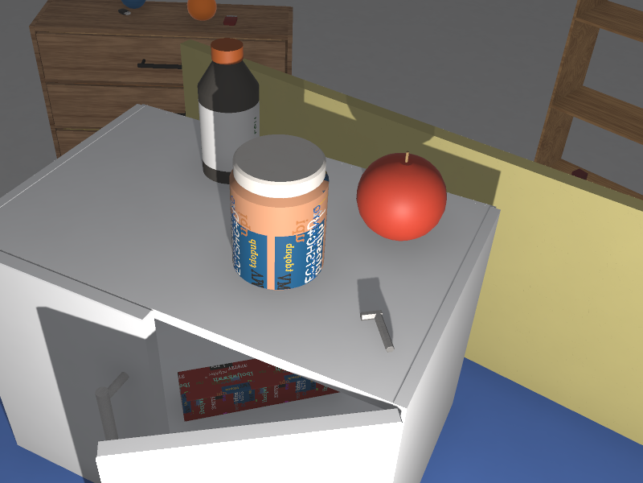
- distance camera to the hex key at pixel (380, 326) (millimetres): 580
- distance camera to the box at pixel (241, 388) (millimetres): 853
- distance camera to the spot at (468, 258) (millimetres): 661
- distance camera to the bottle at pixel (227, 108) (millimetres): 682
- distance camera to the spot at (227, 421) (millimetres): 861
